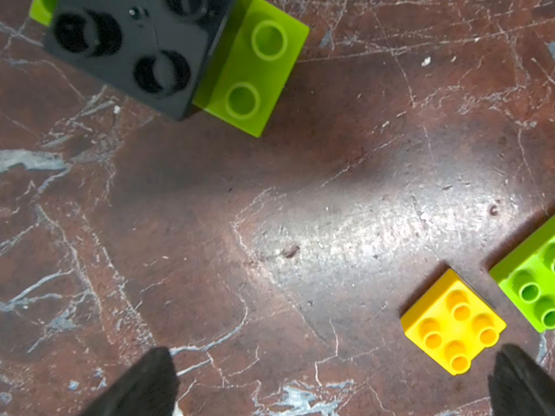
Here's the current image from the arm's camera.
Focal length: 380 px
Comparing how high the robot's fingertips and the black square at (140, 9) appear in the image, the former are lower.
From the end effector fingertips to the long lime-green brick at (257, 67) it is 3.0 inches.
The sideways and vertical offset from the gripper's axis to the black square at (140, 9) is 1.6 inches left and 3.1 inches up.
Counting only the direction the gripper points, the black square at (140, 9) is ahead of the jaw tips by 0.8 inches.
